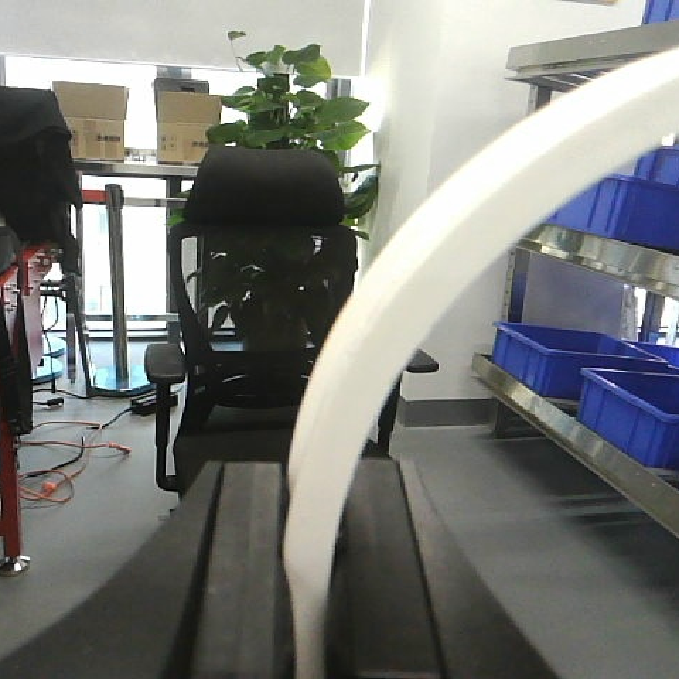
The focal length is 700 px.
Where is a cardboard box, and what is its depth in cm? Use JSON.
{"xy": [94, 109], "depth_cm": 261.7}
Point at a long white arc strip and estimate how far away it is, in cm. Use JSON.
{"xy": [590, 130], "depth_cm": 7.6}
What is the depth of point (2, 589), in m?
1.71
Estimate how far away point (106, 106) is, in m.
2.62
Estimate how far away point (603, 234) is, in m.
1.81
